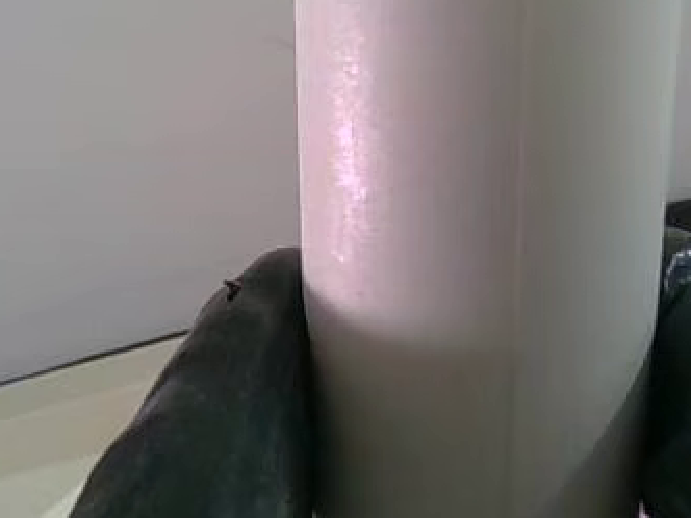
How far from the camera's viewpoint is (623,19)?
0.064m

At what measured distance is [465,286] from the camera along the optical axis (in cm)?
6.7

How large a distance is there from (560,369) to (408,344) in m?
0.013

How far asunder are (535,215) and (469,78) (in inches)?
0.47

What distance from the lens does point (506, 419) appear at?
7.0 cm

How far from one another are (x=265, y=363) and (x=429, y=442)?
0.015m

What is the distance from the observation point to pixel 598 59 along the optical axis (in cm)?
6.4

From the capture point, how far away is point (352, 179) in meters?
0.070

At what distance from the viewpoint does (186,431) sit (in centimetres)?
6.4

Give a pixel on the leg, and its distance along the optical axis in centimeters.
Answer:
(485,138), 6.4 centimeters

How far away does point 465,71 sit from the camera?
6.3cm

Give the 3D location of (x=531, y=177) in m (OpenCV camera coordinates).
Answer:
(0.015, -0.006, 0.065)

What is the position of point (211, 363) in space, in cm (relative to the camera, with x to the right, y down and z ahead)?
(-1.1, 0.8, 7.0)

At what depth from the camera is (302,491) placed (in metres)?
0.075
